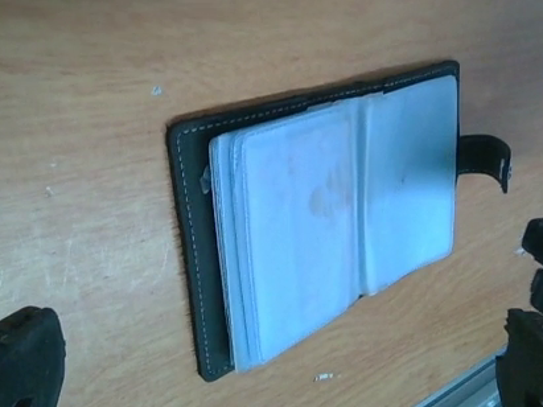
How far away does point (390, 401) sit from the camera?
302mm

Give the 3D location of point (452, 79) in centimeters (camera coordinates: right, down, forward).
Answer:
(8.5, -5.8, 23.8)

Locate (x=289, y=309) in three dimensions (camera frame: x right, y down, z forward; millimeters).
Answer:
(7, 42, 213)

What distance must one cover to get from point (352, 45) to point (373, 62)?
0.015 m

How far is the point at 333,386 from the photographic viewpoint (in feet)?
0.868

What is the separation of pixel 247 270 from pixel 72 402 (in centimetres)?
7.2

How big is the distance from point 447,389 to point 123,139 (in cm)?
27.9

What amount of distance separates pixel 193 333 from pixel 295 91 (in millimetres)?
99

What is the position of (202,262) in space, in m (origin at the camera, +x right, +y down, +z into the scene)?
(-0.024, 0.020, 0.186)

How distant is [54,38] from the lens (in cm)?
13.9

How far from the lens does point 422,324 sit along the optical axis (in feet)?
0.985

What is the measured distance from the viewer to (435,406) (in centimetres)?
33.8

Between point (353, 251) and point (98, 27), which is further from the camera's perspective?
point (353, 251)

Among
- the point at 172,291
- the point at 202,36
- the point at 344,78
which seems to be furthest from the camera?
the point at 344,78

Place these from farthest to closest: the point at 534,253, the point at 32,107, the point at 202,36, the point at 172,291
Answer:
the point at 534,253
the point at 172,291
the point at 202,36
the point at 32,107

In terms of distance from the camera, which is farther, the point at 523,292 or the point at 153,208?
the point at 523,292

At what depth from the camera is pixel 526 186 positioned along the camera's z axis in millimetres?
333

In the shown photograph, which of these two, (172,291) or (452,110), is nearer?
(172,291)

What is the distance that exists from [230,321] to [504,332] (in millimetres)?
256

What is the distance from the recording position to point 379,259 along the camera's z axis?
0.242m

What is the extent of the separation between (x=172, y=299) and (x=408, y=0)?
0.519 feet

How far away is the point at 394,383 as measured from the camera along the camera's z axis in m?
0.300

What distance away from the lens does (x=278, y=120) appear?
183mm
